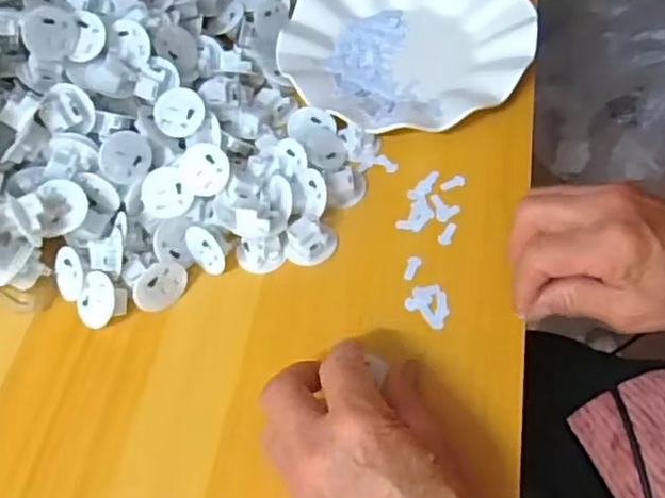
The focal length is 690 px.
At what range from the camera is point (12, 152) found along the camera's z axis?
425mm

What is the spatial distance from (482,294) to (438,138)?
0.12 metres

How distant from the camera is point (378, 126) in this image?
463mm

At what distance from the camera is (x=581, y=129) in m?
1.09

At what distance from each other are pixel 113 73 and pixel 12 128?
0.232 feet

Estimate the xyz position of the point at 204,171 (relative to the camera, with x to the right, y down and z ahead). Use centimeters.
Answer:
(-8.0, -4.9, 44.2)

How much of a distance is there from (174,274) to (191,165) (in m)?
0.07

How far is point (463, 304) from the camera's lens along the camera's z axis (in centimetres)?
40.8

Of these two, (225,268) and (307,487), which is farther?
(225,268)

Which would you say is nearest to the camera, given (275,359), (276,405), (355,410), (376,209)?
(355,410)

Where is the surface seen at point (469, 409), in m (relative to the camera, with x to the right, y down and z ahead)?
(0.074, 0.087, 0.374)

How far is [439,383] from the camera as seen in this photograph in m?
0.38

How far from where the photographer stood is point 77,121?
43.6 cm

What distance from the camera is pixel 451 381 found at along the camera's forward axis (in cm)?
38.2

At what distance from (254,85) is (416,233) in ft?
0.57

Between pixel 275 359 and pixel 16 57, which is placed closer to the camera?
pixel 275 359

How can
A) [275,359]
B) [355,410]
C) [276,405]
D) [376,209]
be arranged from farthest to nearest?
1. [376,209]
2. [275,359]
3. [276,405]
4. [355,410]

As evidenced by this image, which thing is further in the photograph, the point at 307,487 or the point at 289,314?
the point at 289,314

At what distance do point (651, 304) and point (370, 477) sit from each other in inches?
6.50

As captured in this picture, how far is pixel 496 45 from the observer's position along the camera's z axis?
498 mm

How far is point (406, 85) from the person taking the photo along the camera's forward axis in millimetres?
500

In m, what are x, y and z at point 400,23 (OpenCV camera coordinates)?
(0.053, -0.177, 0.534)

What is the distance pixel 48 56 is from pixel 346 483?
0.33 meters
